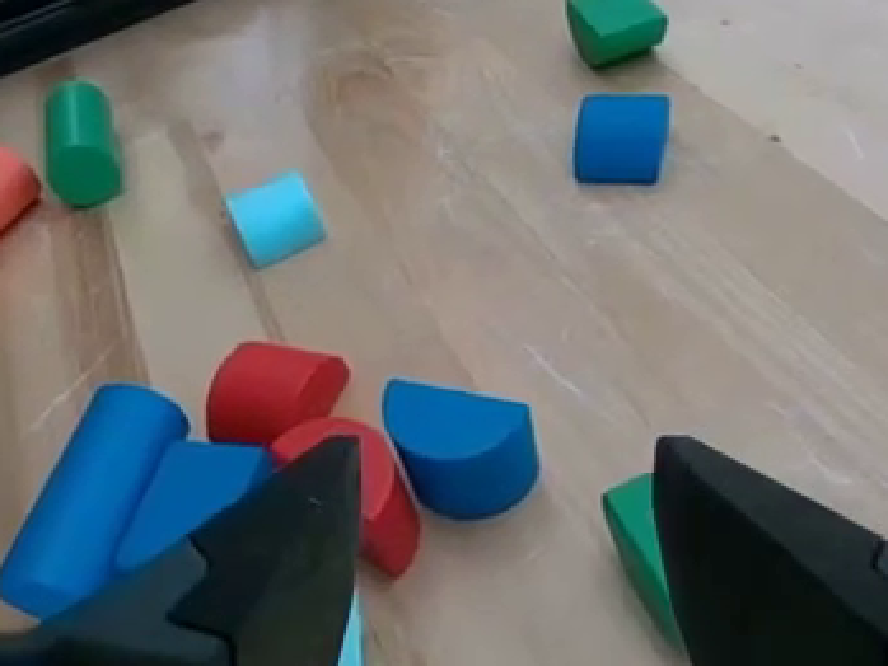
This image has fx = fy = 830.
Prompt: To push the blue block at pixel column 622, row 133 closer to the blue cylinder at pixel column 90, row 494, which way in the camera image should the gripper shove it, right or left?
Response: left

Prompt: Which of the cyan cube at pixel column 276, row 219 or the blue half-round leaves more empty space between itself and the bottom of the image?
Response: the cyan cube

Prompt: With x counting up from the image's left edge, would assigning the green block at pixel column 634, row 547's x to the blue half-round by mistake give an x that is too large or too small?
Response: too large

Prompt: Is pulling the green block at pixel column 634, row 547 to the right in the photo a way to move it away from the blue half-round?
Response: yes

Prompt: Moving straight at a fixed speed, which of the green cube at pixel column 614, row 19 or the green block at pixel column 634, row 547 would take the camera fewer seconds to touch?
Response: the green block

Prompt: With x increasing toward the image's left edge, which of the blue block at pixel column 622, row 133 or the green cylinder at pixel column 80, row 143 has the smaller x?
Response: the blue block

